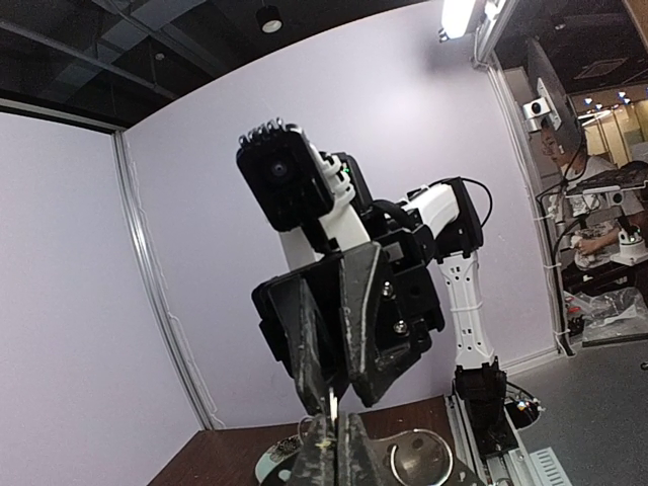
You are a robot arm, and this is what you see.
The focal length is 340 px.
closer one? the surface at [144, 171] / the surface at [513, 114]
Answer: The surface at [513, 114]
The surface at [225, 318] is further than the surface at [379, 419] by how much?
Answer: 15.7 cm
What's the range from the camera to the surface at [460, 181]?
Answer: 49.5 cm
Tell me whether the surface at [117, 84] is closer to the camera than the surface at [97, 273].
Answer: No
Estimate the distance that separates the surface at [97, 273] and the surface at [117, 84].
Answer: 278.5 cm
